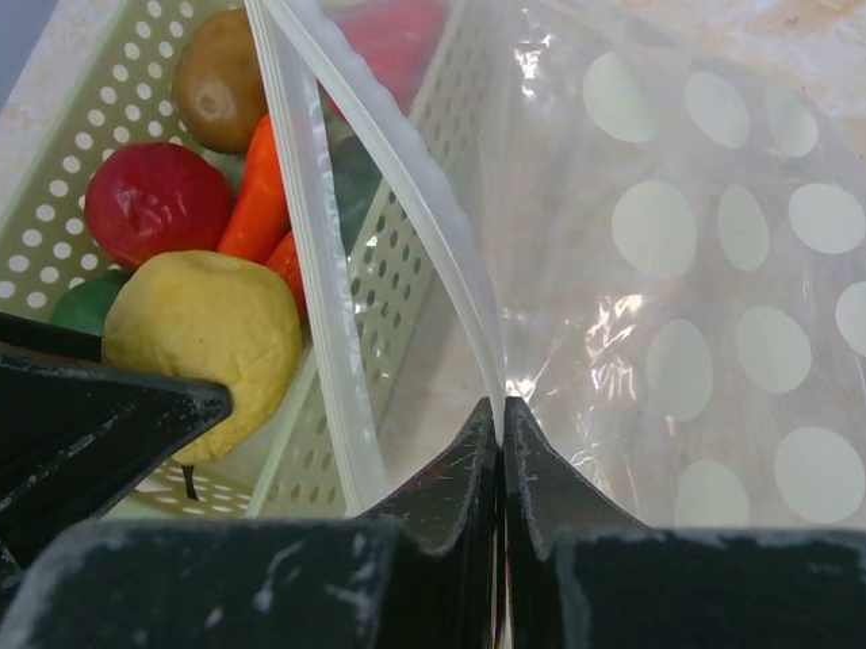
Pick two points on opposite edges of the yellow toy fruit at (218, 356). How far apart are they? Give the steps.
Physical size ≈ 7.7 cm
Opposite edges: (148, 260), (266, 421)
Size in pixels = √((266 - 148)² + (421 - 260)²) = 200 px
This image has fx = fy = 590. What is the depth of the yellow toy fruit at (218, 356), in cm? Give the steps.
Depth = focal length × physical size / size in pixels = 590 × 7.7 / 200 = 22.7 cm
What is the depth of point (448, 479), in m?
0.092
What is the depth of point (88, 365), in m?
0.176
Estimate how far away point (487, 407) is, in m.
0.133
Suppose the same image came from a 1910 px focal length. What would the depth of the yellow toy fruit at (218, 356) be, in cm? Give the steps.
Depth = focal length × physical size / size in pixels = 1910 × 7.7 / 200 = 73.5 cm
